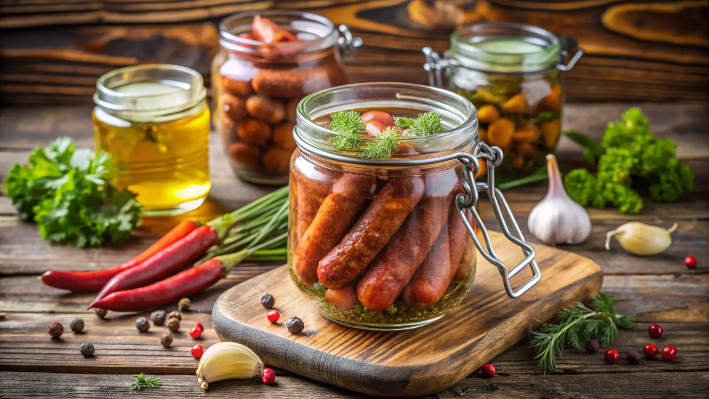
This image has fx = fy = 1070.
<question>I'd like to know the width of the red chili pepper at pixel column 171, row 286. Report lengths in cm. Tell me briefly.</question>
<answer>It measures about 1.4 centimeters.</answer>
<question>What would you say the width of the jar of yellow oil at pixel column 155, row 135 is? Report lengths in cm. Tell me briefly.</question>
<answer>It's about 7.9 centimeters across.</answer>
<question>In this image, which is closer: the pickled sausage at pixel column 410, row 244 or the red chili pepper at pixel column 171, row 286? Tell me briefly.</question>
<answer>The pickled sausage is the nearer one.</answer>
<question>Give me the longest visible dimension of the wire bail clasp at pixel column 499, row 214. Report lengths in cm. Tell me briefly.</question>
<answer>My estimate is 7.9 centimeters.</answer>
